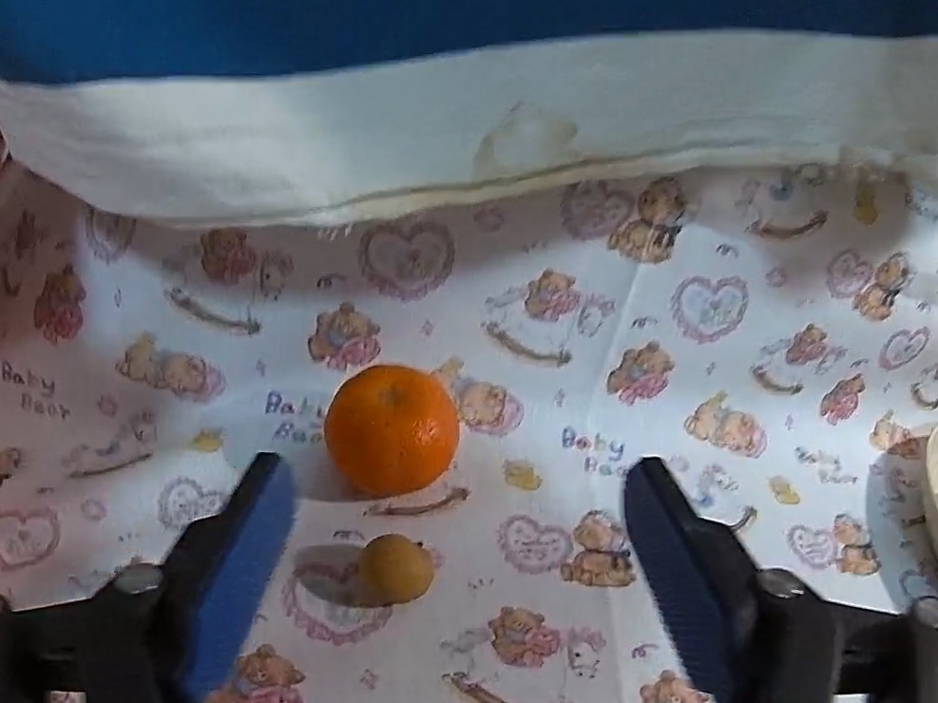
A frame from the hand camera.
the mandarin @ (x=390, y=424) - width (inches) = 1.9
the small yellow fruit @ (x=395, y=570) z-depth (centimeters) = 16.8
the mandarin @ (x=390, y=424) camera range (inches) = 7.8
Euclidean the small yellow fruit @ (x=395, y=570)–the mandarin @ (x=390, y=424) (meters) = 0.052
